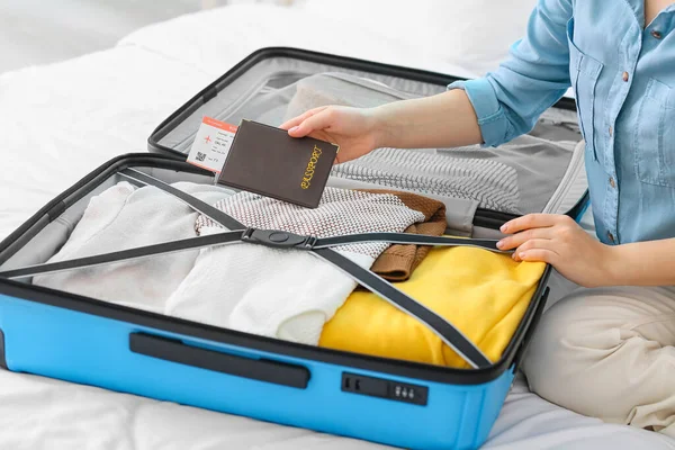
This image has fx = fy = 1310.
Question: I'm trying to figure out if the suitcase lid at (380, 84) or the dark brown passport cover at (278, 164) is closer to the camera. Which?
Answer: The dark brown passport cover.

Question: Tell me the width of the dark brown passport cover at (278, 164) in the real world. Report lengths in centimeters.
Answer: 8.5 cm.

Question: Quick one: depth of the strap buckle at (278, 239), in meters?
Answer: 1.551 m.

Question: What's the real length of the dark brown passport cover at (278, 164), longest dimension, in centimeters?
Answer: 12.9 cm.

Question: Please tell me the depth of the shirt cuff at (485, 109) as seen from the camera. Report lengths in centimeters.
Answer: 179.5 cm.

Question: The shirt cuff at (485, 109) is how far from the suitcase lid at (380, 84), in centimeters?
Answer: 38.7 cm.

